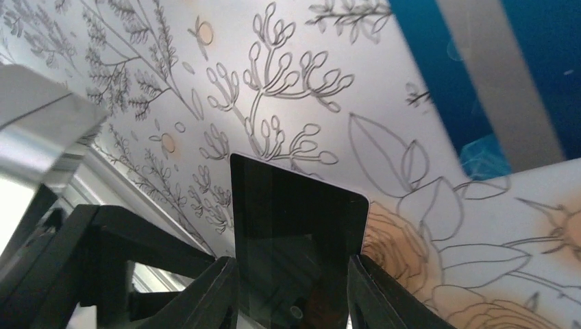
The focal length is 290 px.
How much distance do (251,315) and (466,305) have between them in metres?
0.10

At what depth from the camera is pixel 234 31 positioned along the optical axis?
0.09m

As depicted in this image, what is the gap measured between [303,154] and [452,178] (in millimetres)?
42

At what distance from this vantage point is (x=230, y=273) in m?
0.09

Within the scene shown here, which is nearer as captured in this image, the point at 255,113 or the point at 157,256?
the point at 255,113

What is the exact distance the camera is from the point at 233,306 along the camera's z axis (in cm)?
8.9

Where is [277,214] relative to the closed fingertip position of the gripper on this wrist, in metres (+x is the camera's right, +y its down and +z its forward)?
(-0.007, -0.017, 0.012)

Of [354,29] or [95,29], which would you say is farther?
[95,29]

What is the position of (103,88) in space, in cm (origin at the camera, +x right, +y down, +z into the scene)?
(-9.4, -4.0, 14.6)

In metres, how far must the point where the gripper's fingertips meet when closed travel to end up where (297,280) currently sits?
0.02

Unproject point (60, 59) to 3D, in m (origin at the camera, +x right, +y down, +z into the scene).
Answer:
(-0.128, -0.060, 0.162)

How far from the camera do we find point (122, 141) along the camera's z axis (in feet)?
0.51

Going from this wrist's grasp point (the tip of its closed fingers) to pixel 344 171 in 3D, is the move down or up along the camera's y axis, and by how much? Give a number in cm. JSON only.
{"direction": "up", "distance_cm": 3.3}

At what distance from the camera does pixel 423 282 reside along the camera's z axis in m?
0.08

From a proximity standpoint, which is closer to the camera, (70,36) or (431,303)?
(431,303)

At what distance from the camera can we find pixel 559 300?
2.60 inches

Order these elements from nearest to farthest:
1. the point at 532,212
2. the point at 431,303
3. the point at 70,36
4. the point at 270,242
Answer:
the point at 532,212 < the point at 431,303 < the point at 270,242 < the point at 70,36

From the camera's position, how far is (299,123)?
8.9 centimetres

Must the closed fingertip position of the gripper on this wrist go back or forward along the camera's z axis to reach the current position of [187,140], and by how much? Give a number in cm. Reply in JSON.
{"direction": "forward", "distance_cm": 2.7}

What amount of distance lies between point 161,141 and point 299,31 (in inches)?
3.41

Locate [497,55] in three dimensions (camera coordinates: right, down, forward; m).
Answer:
(0.040, -0.022, 0.057)

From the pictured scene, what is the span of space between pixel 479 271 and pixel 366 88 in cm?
5.4

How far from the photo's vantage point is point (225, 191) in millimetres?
120

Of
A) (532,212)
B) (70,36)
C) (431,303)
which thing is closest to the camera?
(532,212)

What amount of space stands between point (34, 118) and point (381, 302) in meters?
0.09

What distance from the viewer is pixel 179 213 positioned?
14.7 cm

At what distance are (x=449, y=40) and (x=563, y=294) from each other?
0.201 ft
